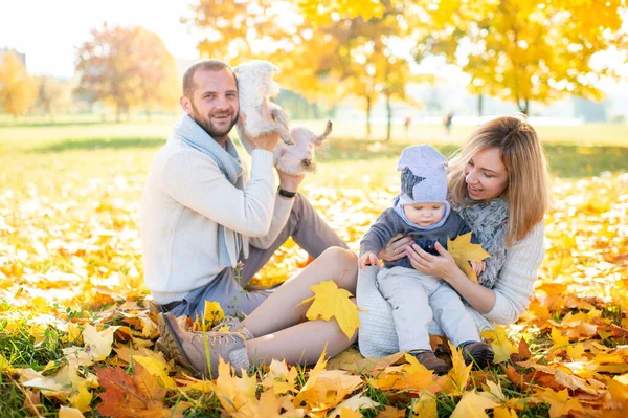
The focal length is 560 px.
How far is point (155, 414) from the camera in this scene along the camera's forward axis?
1.70 metres

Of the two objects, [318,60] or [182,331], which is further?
[318,60]

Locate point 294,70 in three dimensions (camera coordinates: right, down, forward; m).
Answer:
(-0.72, -5.11, 20.61)

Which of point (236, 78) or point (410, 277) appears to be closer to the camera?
point (410, 277)

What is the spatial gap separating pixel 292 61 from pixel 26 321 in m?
18.5

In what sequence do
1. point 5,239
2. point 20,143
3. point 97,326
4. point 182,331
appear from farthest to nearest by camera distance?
1. point 20,143
2. point 5,239
3. point 97,326
4. point 182,331

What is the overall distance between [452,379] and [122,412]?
1067 millimetres

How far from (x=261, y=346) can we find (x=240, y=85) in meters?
1.30

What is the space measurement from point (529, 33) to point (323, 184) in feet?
28.8

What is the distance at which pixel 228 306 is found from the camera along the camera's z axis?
2615 mm

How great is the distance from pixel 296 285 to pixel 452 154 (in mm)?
1077

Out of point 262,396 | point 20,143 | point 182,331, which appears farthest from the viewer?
point 20,143

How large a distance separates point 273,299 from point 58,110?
62.5 m

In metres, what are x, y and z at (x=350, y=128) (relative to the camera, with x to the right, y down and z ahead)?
(2.39, -5.32, 36.78)

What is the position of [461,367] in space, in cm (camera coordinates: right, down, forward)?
(50, 54, 189)

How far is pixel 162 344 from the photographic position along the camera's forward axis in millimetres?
2199

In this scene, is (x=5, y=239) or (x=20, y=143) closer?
(x=5, y=239)

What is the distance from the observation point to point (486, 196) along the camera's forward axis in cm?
249

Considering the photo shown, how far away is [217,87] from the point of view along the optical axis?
270 centimetres

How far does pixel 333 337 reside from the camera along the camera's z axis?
231cm

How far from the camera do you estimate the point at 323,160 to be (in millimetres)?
12484

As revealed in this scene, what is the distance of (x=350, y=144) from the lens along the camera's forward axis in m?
18.7

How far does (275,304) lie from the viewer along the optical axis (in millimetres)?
2436
